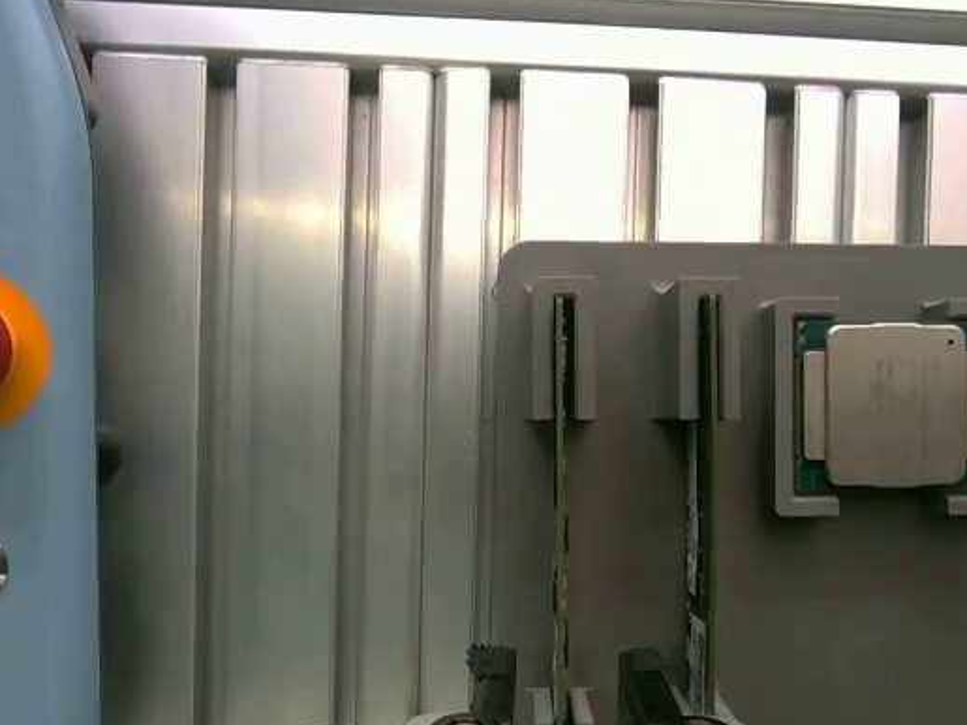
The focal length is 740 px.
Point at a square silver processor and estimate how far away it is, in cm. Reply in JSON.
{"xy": [896, 404], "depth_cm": 19.3}
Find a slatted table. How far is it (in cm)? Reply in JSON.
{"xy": [314, 447], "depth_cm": 21.0}
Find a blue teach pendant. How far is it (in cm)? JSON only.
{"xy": [12, 447], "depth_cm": 16.9}
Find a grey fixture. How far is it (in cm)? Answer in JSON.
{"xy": [840, 637], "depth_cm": 20.8}
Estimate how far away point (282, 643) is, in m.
0.210
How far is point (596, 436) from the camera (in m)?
0.205
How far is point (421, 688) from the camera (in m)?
0.212
